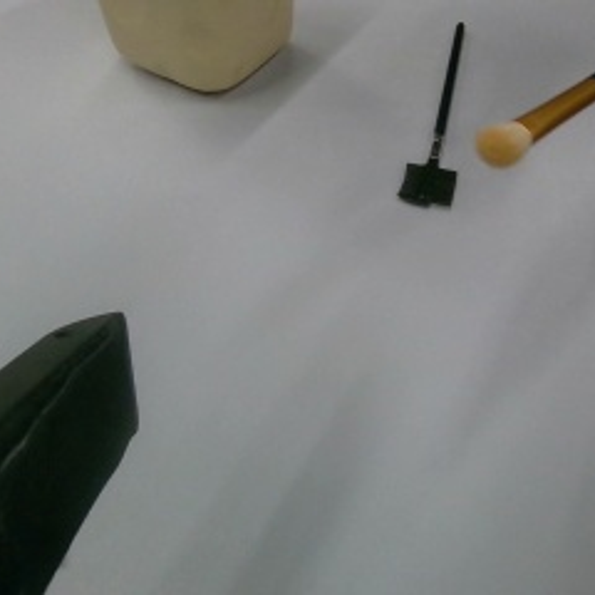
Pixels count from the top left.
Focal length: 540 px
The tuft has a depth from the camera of 5 in.
